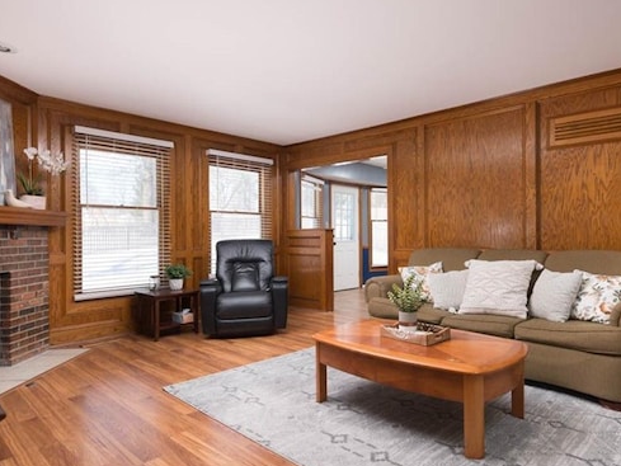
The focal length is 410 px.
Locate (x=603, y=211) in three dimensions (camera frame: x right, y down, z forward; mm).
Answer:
(2578, -190, 3419)

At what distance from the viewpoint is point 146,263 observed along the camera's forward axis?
494 cm

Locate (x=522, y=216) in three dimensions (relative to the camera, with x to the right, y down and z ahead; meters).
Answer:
(2.08, -0.16, 3.88)

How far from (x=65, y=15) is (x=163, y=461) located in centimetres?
263

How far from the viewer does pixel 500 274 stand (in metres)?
3.20

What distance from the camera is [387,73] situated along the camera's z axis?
136 inches

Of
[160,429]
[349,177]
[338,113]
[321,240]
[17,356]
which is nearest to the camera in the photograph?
[160,429]

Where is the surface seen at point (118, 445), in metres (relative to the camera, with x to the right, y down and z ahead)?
(-1.00, 1.11, 2.24)

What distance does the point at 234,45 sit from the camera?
9.82ft

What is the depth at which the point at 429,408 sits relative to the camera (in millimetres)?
2504

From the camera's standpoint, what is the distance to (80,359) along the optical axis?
381 centimetres

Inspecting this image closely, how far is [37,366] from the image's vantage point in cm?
362

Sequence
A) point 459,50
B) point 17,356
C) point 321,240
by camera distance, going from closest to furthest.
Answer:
1. point 459,50
2. point 17,356
3. point 321,240

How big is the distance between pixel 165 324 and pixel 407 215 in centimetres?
300

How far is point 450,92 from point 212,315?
129 inches

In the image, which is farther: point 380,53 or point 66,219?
point 66,219

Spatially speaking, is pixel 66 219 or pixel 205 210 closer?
pixel 66 219

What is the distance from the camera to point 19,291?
3825mm

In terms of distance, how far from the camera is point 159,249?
5062 millimetres

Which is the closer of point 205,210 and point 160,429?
point 160,429

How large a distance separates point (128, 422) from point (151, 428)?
0.60 ft

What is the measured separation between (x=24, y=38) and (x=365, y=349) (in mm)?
3100

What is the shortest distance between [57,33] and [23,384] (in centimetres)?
250
